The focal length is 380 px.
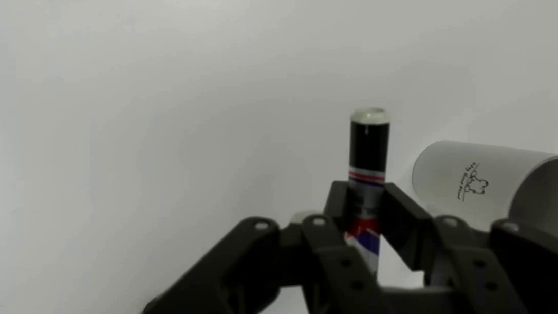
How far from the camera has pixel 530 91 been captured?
1.320ft

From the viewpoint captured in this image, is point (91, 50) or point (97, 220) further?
point (97, 220)

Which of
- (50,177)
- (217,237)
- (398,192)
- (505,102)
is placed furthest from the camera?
(505,102)

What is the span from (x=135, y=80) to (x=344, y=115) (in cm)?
18.3

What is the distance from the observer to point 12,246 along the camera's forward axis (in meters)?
0.303

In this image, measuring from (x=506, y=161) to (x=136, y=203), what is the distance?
11.75 inches

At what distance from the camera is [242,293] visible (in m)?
0.095

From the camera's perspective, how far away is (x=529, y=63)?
15.54 inches

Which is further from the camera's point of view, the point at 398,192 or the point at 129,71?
the point at 129,71

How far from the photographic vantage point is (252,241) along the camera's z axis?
11.4 centimetres

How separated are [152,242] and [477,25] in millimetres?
372

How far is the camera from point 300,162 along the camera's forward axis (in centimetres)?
35.1

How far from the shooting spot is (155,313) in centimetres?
8.8

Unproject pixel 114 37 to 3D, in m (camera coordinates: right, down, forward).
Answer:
(-0.124, -0.091, 0.294)

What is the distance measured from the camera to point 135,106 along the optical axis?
0.307 m

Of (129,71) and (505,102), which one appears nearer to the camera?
(129,71)

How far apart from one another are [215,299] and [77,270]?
0.920 feet

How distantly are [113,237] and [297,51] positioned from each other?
222 mm

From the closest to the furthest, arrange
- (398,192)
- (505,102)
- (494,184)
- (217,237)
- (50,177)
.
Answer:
(398,192)
(494,184)
(50,177)
(217,237)
(505,102)

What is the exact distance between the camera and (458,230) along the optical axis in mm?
120

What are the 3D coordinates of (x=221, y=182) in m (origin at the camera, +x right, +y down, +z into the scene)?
(-0.051, 0.023, 0.336)

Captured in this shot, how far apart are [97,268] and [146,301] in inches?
2.06

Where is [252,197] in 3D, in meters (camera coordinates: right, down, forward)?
(-0.024, 0.037, 0.346)
